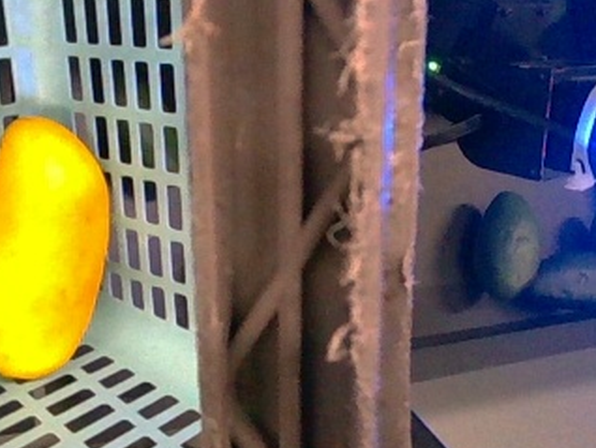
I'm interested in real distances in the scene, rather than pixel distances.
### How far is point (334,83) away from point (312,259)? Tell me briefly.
I get 16 millimeters.

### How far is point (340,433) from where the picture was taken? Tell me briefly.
Approximately 66 millimeters.

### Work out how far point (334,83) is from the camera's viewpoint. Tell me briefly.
The camera is 66 millimeters from point (334,83).

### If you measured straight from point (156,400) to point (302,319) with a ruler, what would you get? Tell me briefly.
I get 264 millimeters.

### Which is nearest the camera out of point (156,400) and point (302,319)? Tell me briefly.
I'd say point (302,319).

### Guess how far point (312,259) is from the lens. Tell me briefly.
The camera is 68 millimeters from point (312,259).

